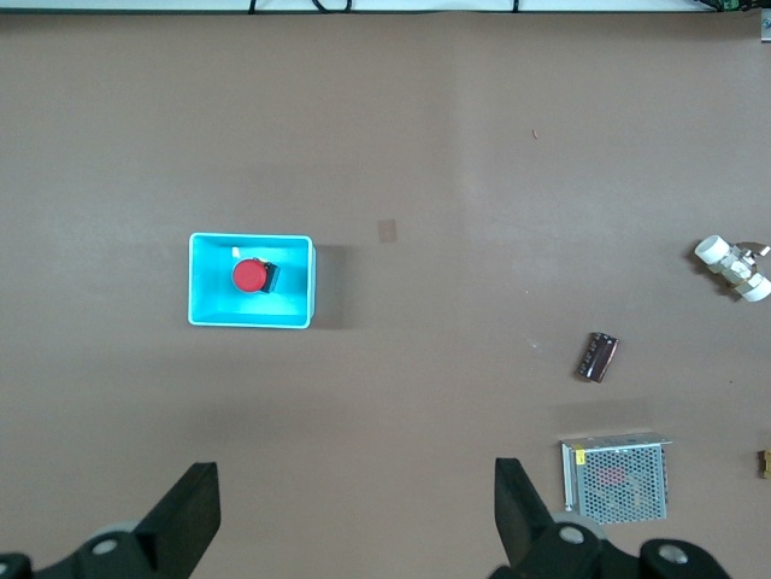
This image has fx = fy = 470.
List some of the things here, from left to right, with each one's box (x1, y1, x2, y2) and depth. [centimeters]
1. blue plastic bin: [188, 233, 316, 329], 60.1 cm
2. metal power supply: [561, 432, 671, 524], 58.8 cm
3. metal valve: [695, 235, 771, 302], 57.9 cm

